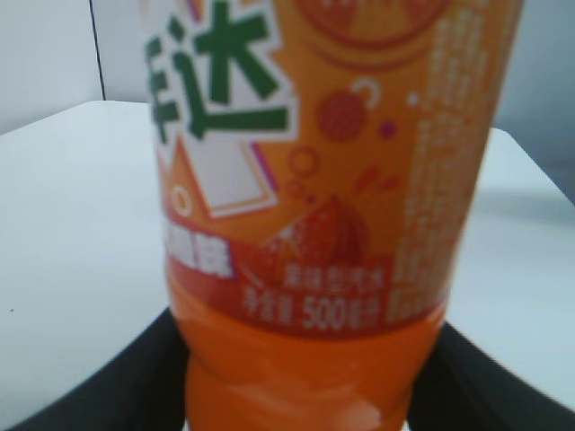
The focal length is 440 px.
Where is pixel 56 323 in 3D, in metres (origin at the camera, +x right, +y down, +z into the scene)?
(-0.109, 0.056, 0.207)

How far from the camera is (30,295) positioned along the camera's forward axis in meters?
0.223

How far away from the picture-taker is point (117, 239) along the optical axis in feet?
0.909

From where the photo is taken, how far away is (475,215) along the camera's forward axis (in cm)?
32.4

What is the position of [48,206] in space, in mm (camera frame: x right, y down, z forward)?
(-168, 2, 308)

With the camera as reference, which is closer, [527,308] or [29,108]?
[527,308]

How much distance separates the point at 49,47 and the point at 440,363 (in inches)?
22.87

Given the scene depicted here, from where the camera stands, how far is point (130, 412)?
6.4 cm

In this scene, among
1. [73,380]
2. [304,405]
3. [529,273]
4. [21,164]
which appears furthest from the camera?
[21,164]

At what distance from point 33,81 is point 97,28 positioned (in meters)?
0.122

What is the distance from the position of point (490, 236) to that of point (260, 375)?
0.264 m

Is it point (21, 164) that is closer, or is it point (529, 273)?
point (529, 273)

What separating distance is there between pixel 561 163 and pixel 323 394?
0.583m

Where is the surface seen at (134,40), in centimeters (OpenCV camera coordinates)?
(-20.6, -21.5, 58.8)

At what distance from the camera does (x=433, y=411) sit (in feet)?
0.263

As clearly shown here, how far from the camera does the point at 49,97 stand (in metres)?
0.539

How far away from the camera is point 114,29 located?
583 mm

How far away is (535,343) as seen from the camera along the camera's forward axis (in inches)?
8.17

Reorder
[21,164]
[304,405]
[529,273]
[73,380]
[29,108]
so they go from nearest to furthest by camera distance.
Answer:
[304,405] < [73,380] < [529,273] < [21,164] < [29,108]

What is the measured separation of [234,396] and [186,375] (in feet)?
0.054

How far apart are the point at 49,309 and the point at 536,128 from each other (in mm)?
538

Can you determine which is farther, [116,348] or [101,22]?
[101,22]

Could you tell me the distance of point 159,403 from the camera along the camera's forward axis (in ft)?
0.249
